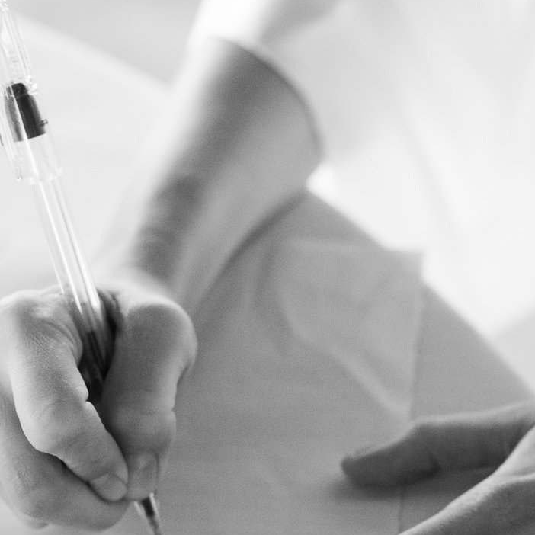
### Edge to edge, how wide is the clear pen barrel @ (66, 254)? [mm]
8mm

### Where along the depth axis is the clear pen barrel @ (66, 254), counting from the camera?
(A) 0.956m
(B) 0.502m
(B) 0.502m

